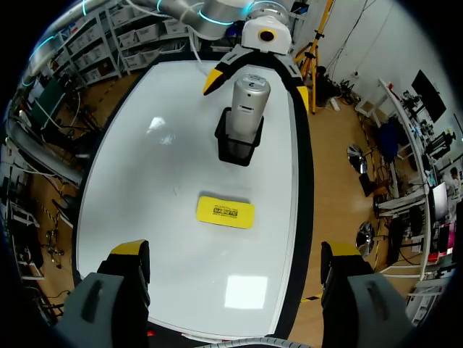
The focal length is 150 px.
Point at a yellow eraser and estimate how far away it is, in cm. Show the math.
Pixel: (214, 210)
Edges: (198, 208), (253, 217)
Apparent span = sqrt((253 - 198)**2 + (217 - 208)**2) = 56 px
Physical span ~ 10.8 cm
Depth = focal length * physical span / apparent span = 150 * 10.8 / 56 = 28.9 cm
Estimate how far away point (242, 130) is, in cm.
25.9
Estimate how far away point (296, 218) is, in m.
0.32
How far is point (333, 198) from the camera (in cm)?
118.3
